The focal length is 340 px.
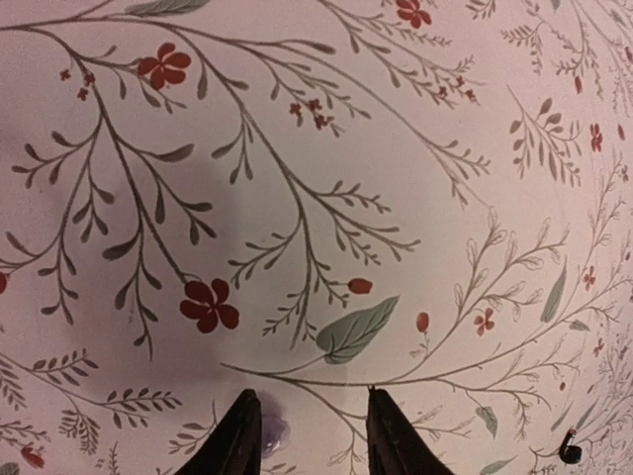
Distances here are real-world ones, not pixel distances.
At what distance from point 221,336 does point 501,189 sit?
0.390ft

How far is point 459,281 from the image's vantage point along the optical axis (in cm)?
12.1

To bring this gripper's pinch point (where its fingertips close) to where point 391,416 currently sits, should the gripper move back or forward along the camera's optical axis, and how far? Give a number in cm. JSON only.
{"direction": "back", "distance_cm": 1.8}

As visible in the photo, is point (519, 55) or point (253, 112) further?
point (519, 55)

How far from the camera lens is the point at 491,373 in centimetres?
13.3

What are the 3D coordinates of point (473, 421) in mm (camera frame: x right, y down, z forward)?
(78, 92, 135)

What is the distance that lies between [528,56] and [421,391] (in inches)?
6.16

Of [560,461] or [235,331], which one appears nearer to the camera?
[235,331]

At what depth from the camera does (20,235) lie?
0.082m

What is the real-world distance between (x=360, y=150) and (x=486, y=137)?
55mm

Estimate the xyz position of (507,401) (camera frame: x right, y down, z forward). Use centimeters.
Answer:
(10.0, 8.7, 14.0)

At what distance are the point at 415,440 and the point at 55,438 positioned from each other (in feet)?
0.438

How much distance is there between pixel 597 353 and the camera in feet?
0.529

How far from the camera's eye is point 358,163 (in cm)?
10.6

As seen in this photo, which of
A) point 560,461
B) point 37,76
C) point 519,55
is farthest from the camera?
point 560,461

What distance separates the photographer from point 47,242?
8.5 centimetres

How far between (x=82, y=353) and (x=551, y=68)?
0.762 ft

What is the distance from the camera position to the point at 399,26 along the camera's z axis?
104mm

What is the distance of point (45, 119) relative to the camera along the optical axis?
0.264 ft

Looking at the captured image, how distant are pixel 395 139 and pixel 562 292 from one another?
0.402 feet

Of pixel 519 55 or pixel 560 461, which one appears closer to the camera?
pixel 519 55

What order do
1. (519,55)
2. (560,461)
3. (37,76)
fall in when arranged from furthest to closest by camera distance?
(560,461) → (519,55) → (37,76)

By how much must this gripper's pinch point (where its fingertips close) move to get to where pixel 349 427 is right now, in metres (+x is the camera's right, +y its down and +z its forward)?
(0.014, 0.025, 0.024)

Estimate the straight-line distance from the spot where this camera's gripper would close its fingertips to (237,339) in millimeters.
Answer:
32

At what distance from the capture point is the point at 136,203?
91 millimetres

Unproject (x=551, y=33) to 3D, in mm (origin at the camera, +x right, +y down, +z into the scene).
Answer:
(122, -103, 123)

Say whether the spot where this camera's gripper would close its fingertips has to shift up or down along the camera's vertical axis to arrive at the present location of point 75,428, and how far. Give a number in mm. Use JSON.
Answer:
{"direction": "down", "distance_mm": 23}
